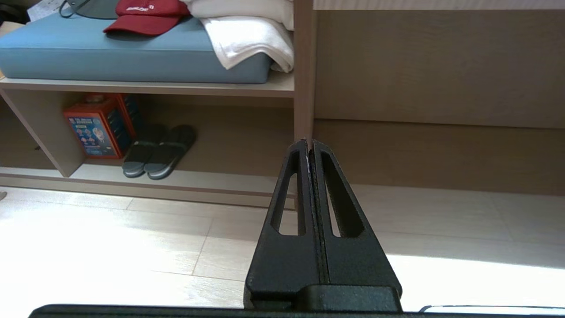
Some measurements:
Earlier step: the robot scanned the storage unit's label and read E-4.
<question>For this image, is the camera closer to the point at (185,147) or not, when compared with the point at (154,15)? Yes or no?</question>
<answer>No.</answer>
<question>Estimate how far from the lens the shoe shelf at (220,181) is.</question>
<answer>~94.9 centimeters.</answer>
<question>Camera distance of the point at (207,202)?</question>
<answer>~97.9 centimeters.</answer>
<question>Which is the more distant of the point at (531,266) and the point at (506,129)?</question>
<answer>The point at (506,129).</answer>
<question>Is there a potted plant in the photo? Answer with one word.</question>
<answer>No</answer>
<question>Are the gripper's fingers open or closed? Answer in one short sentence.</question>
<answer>The gripper is closed.</answer>
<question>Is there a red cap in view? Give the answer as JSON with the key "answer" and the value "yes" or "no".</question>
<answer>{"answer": "yes"}</answer>
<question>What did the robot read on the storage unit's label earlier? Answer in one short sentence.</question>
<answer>The label read E-4.</answer>
